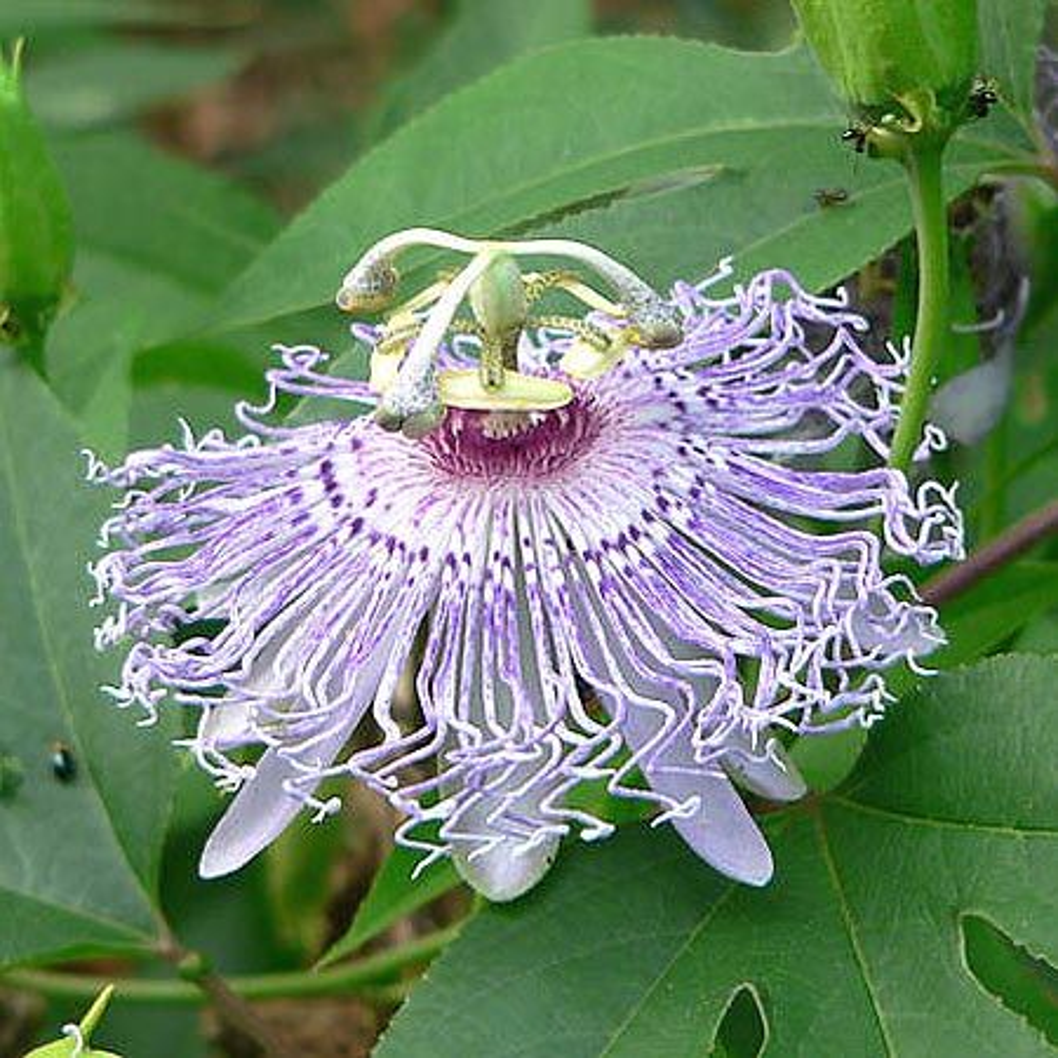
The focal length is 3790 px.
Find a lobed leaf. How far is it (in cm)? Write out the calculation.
Position in the image: (617, 165)
Edges: (229, 292), (1012, 130)
Apparent size = √((1012 − 229)² + (292 − 130)²) = 800 px
Actual size ≈ 6.7 cm
Depth = focal length × actual size ÷ apparent size = 3790 × 6.7 ÷ 800 = 31.7 cm
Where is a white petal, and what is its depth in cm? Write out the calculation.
Position in the image: (701, 802)
Edges: (628, 708), (765, 882)
Apparent size = √((765 − 628)² + (882 − 708)²) = 221 px
Actual size ≈ 1.6 cm
Depth = focal length × actual size ÷ apparent size = 3790 × 1.6 ÷ 221 = 27.4 cm
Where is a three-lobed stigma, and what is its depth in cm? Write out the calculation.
Position in the image: (497, 325)
Edges: (342, 309), (673, 309)
Apparent size = 673 − 342 = 331 px
Actual size ≈ 2.4 cm
Depth = focal length × actual size ÷ apparent size = 3790 × 2.4 ÷ 331 = 27.5 cm
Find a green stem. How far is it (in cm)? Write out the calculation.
Position in the image: (927, 295)
Edges: (906, 469), (934, 142)
Apparent size = √((934 − 906)² + (469 − 142)²) = 328 px
Actual size ≈ 2.4 cm
Depth = focal length × actual size ÷ apparent size = 3790 × 2.4 ÷ 328 = 27.7 cm
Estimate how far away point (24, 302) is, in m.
0.31
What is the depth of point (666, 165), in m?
0.31
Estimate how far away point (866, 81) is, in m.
0.27
